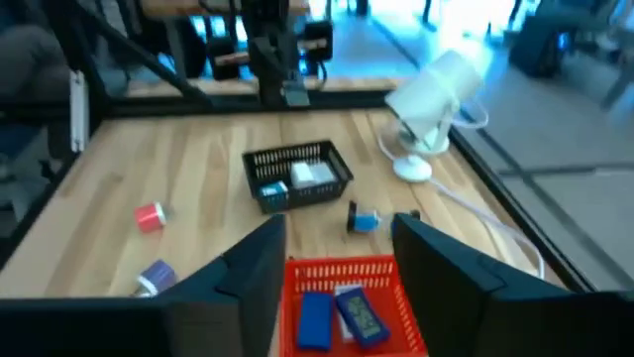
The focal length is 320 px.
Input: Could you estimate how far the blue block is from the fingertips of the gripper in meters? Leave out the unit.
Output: 0.283
